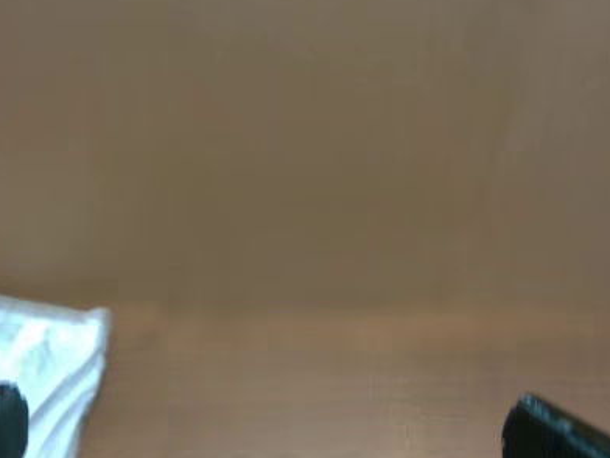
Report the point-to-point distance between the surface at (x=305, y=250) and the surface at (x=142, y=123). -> 28.3 cm
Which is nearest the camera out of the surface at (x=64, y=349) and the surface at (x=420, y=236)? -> The surface at (x=64, y=349)
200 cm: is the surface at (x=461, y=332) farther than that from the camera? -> No
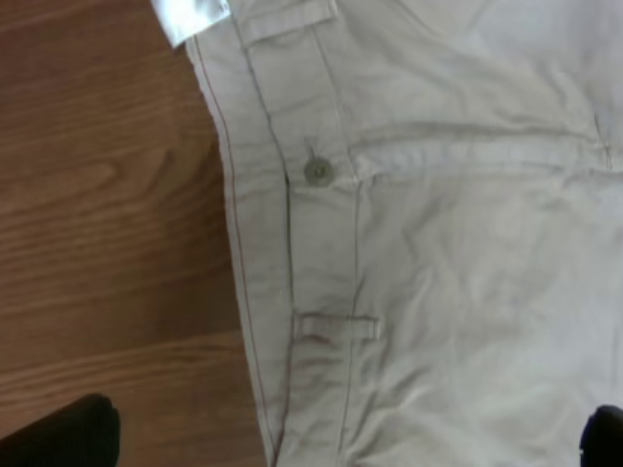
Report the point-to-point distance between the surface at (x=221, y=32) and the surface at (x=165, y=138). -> 7.2 cm
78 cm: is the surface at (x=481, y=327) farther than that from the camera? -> No
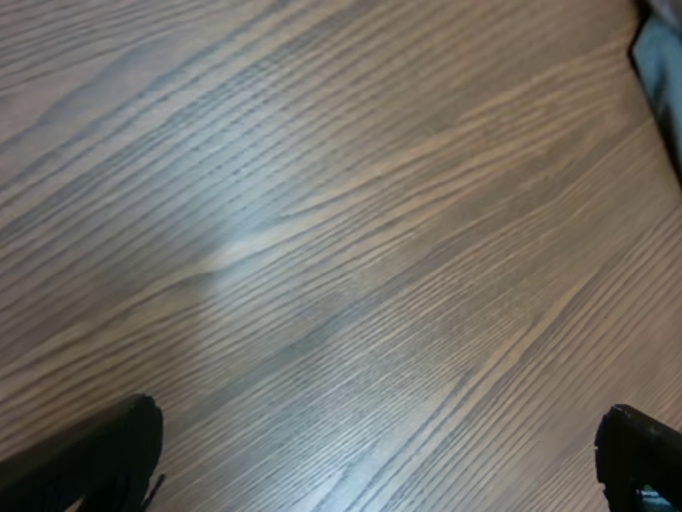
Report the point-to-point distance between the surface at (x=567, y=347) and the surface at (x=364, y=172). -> 21.8 cm
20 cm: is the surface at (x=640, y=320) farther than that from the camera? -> Yes
